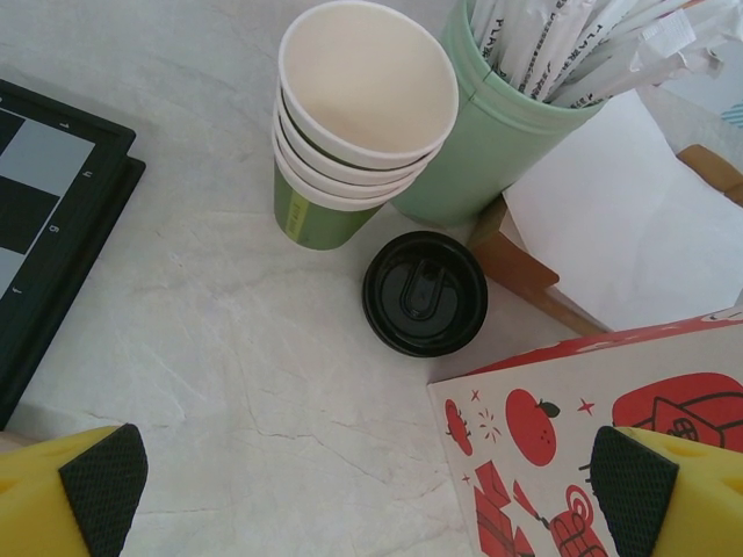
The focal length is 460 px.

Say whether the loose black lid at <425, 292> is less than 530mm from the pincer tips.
Yep.
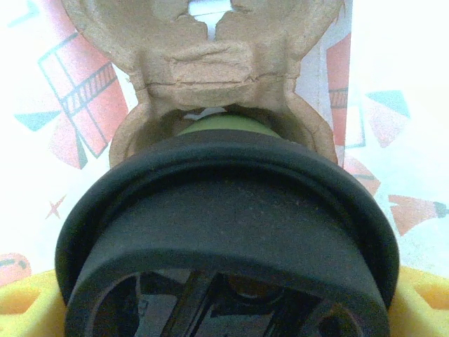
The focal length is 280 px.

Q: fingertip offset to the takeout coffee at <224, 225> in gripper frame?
Left by 1mm / up by 39mm / back by 24mm.
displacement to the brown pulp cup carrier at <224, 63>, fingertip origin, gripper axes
Left by 0mm / up by 62mm / forward by 50mm.
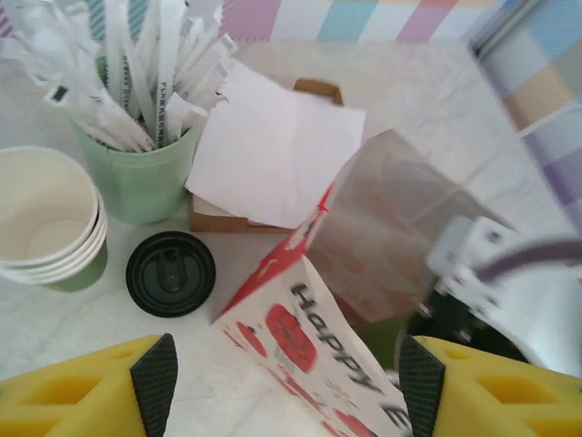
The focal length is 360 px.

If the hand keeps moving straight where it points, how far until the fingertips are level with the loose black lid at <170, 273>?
252mm.
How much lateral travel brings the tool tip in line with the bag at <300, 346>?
Right by 9mm.
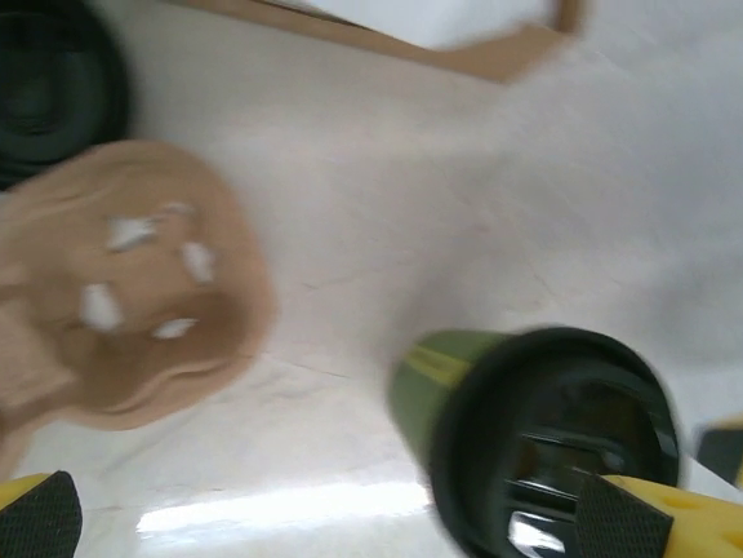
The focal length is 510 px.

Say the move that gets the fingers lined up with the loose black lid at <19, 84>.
Left by 130mm / up by 66mm.
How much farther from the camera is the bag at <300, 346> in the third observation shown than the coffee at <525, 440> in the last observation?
83mm.
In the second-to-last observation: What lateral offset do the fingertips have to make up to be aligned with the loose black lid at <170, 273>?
Left by 124mm.
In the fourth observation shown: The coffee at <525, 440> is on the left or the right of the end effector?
Right.
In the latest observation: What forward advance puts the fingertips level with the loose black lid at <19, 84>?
167mm.
